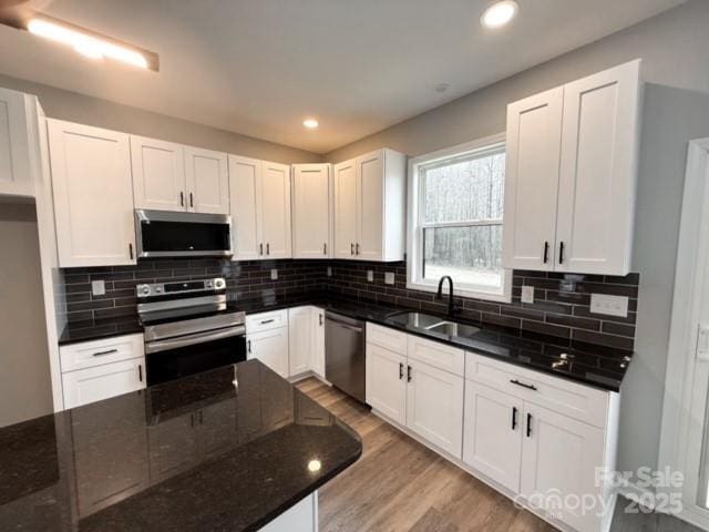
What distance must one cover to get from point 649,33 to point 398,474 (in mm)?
3025

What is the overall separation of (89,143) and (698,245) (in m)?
3.92

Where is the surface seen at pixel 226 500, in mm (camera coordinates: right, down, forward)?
(-316, 578, 737)

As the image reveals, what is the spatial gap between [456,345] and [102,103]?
339 centimetres

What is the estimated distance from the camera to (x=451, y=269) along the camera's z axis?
2.74 meters

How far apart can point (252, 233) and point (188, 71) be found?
1.43m

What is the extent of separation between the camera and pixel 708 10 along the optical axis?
4.89 feet

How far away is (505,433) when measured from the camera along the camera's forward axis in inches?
68.9

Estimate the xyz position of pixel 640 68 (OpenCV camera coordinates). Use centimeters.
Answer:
(142, -98, 148)

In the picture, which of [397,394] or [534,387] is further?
[397,394]

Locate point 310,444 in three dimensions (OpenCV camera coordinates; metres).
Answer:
(-0.14, 0.56, 0.94)

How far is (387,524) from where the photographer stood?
65.6 inches

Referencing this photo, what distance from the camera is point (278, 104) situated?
2609 millimetres

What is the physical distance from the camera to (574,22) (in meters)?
1.66

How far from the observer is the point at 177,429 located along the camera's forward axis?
1.02 metres

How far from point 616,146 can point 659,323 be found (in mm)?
1008

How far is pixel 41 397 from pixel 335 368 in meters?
2.27

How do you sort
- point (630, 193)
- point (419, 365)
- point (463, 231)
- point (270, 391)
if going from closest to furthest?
point (270, 391), point (630, 193), point (419, 365), point (463, 231)

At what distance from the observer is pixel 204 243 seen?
2744 mm

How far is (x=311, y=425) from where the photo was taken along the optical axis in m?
1.04

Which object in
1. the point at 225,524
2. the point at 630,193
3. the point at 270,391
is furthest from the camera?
the point at 630,193

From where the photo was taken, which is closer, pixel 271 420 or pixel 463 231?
pixel 271 420

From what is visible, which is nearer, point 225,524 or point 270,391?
point 225,524
